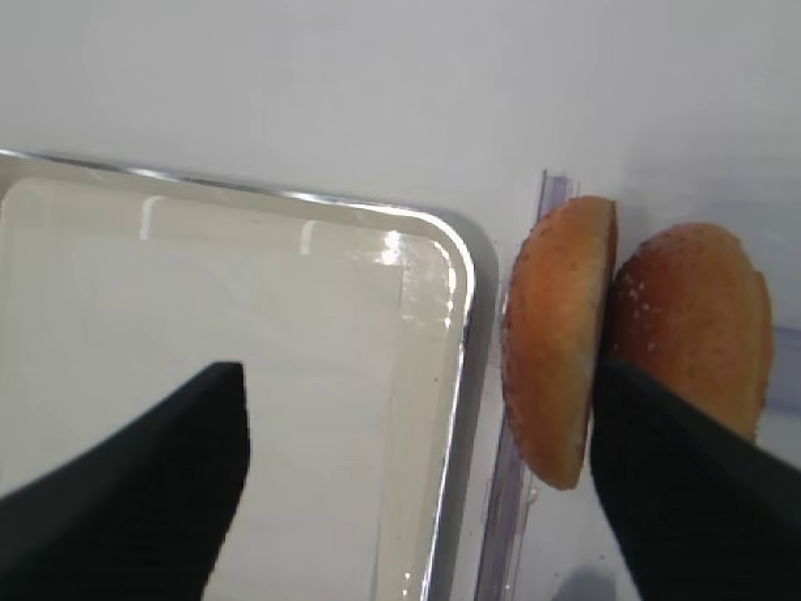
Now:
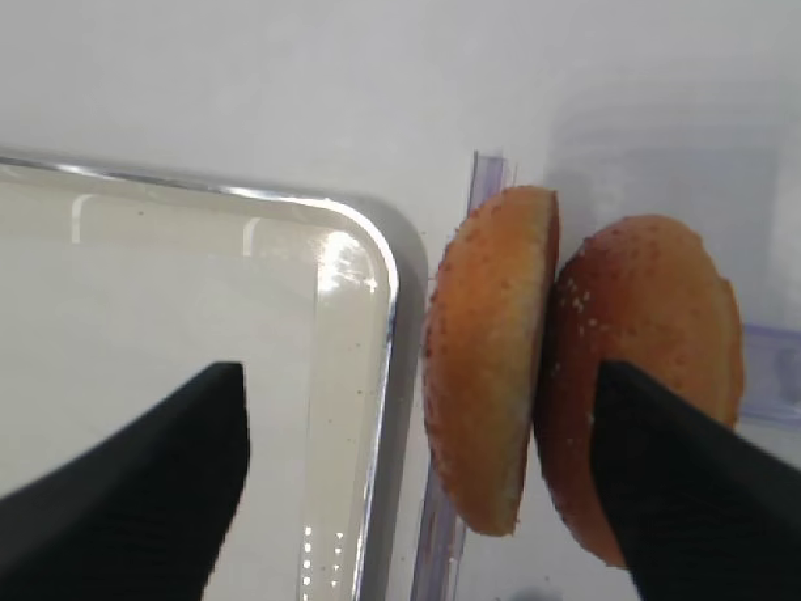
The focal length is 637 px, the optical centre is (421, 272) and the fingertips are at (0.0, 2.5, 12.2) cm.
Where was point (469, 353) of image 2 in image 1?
[544, 322]
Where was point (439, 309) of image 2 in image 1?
[518, 289]
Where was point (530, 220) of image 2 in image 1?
[594, 219]
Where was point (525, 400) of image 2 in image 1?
[591, 359]
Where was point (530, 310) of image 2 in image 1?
[595, 288]
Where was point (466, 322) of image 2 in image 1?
[541, 298]
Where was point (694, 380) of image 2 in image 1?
[731, 349]
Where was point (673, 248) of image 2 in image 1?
[715, 246]
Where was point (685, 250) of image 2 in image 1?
[725, 248]
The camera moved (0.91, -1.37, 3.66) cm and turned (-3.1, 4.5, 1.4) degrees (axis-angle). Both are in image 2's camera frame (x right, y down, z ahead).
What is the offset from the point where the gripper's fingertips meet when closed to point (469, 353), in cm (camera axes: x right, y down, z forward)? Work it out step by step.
In image 1: (544, 322)
Lens distortion: small
With the camera's turn undone = (544, 322) rotated by (3.1, -4.5, -1.4) degrees = (493, 285)
Disparity in y = 285 − 353 = -68 px
Pixels from centre = 285 − 272 = 13 px
Depth = (focal length × move down − pixels from centre × move ahead) ÷ disparity = (637 × (-1.37) − 13 × 3.66) ÷ (-68) = (-872.69 − 47.58) ÷ (-68) = -920.27 ÷ (-68) = 13.5 cm
Right of the camera = (x − centre x) × depth ÷ focal length = (469 − 421) × 13.5 ÷ 637 = 1.0 cm
Down from the camera = (y − centre y) × depth ÷ focal length = (353 − 272) × 13.5 ÷ 637 = 1.7 cm
Offset = (right, down, depth) − fingertips = (1.0, 1.7, 13.5) − (0.0, 2.5, 12.2) = (1.0, -0.8, 1.3) cm
Between the fingers? maybe
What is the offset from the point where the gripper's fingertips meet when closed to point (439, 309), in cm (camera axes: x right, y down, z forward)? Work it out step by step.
In image 1: (518, 289)
Lens distortion: small
With the camera's turn undone = (518, 289) rotated by (3.1, -4.5, -1.4) degrees = (467, 253)
Disparity in y = 253 − 309 = -56 px
Pixels from centre = 253 − 272 = -19 px
Depth = (focal length × move down − pixels from centre × move ahead) ÷ disparity = (637 × (-1.37) − (-19) × 3.66) ÷ (-56) = (-872.69 − (-69.54)) ÷ (-56) = -803.15 ÷ (-56) = 14.3 cm
Right of the camera = (x − centre x) × depth ÷ focal length = (439 − 421) × 14.3 ÷ 637 = 0.4 cm
Down from the camera = (y − centre y) × depth ÷ focal length = (309 − 272) × 14.3 ÷ 637 = 0.8 cm
Offset = (right, down, depth) − fingertips = (0.4, 0.8, 14.3) − (0.0, 2.5, 12.2) = (0.4, -1.7, 2.1) cm
Between the fingers? no
